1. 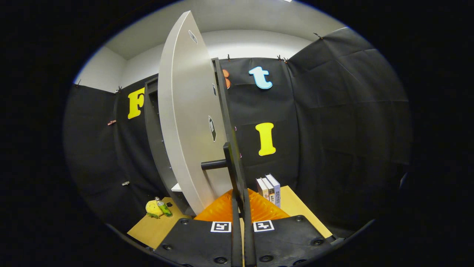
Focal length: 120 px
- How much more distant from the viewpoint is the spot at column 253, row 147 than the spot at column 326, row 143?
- 264 mm
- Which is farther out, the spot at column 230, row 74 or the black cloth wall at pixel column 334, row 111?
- The spot at column 230, row 74
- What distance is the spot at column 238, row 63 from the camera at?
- 876 mm
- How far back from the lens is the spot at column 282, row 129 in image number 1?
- 922 mm
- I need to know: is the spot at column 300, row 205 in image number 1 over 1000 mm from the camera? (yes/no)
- No
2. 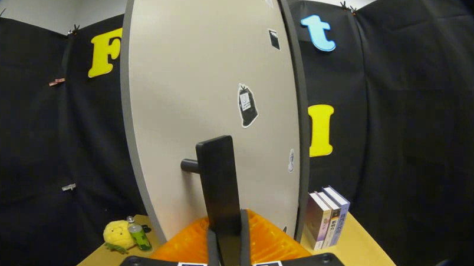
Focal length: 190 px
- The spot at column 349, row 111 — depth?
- 846 mm
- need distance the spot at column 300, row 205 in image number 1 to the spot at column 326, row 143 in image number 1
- 491 mm
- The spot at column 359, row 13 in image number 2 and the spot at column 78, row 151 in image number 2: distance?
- 1757 mm
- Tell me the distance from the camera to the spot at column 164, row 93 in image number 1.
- 77 mm
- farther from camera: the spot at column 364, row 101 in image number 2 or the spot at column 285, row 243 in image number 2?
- The spot at column 364, row 101 in image number 2
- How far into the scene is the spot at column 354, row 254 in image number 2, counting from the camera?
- 425 mm
